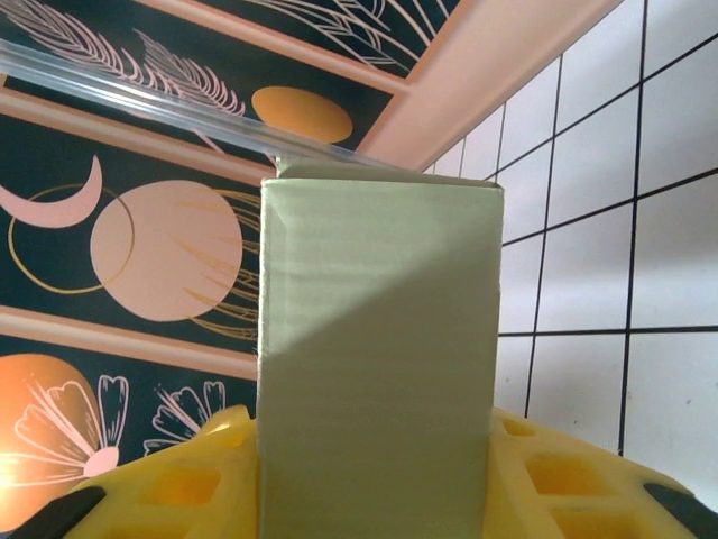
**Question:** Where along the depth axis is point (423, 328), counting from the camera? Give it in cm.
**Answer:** 7.4

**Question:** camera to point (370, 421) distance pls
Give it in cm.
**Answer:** 7.5

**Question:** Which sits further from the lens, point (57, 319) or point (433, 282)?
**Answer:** point (57, 319)

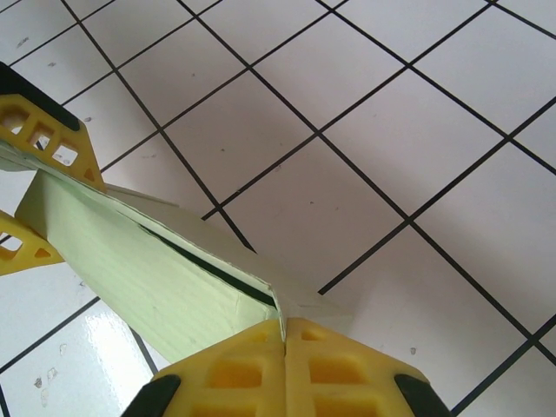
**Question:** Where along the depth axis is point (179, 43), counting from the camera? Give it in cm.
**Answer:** 34.6

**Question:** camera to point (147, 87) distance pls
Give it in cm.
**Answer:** 33.0

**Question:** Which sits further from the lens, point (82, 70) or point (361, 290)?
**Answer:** point (82, 70)

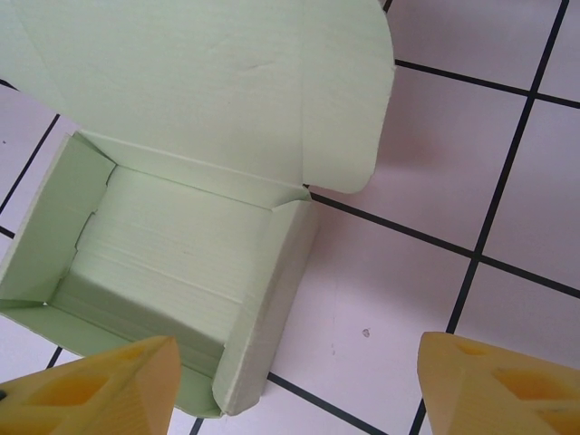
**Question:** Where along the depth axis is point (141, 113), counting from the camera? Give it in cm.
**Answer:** 17.1

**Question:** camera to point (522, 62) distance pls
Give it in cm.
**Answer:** 20.7

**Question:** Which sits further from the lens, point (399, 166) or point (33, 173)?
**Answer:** point (33, 173)

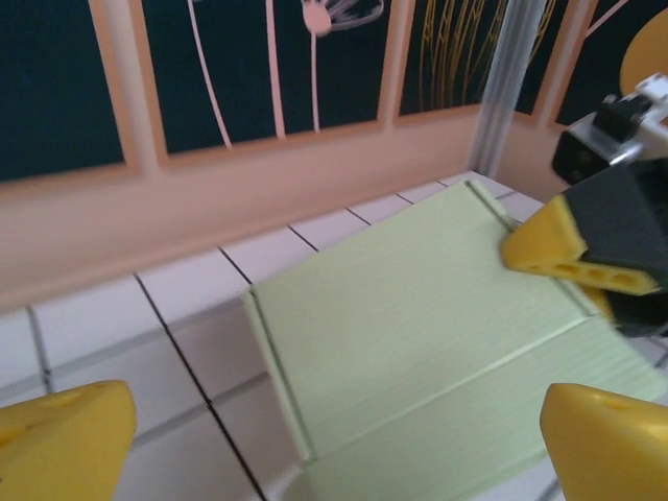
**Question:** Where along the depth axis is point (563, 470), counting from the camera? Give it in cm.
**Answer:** 8.7

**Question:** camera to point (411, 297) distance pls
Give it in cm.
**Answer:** 21.0

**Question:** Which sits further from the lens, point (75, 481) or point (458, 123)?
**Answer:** point (458, 123)

